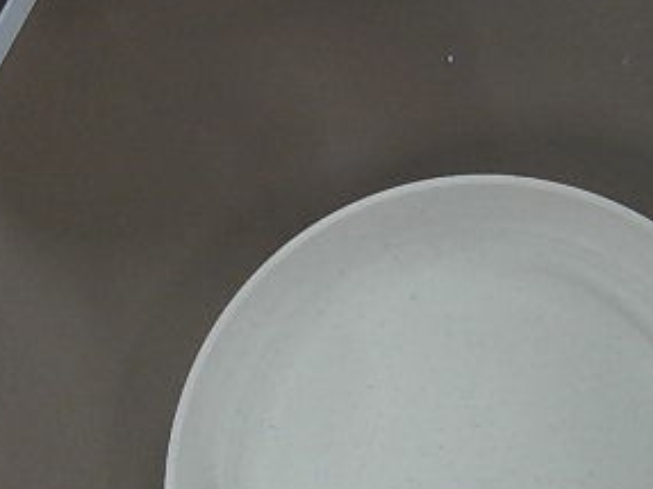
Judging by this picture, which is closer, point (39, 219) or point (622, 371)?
point (622, 371)

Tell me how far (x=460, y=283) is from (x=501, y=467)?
0.063 metres

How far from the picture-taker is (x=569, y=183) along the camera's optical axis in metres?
0.359

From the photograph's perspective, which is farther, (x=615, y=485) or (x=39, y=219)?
(x=39, y=219)

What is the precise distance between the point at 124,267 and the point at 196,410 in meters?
0.064

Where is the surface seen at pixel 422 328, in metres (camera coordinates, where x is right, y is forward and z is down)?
(0.032, 0.356, 0.028)

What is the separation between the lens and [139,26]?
0.387 meters

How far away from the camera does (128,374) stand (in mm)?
371

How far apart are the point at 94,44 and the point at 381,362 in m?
0.154

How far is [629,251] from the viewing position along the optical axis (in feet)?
1.105

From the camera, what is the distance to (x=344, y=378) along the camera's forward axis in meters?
0.357

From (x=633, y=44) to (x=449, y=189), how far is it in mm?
87

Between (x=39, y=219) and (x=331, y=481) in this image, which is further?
(x=39, y=219)

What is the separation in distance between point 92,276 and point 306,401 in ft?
0.288

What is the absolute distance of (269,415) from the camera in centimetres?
35.7

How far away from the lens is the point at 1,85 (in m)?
0.391

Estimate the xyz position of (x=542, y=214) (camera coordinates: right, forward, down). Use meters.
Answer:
(0.070, 0.341, -0.010)

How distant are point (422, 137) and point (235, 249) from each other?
0.248 feet

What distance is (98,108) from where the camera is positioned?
1.264 feet

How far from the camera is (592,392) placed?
34.5 centimetres

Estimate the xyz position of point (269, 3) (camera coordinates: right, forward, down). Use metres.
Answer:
(-0.020, 0.382, -0.086)
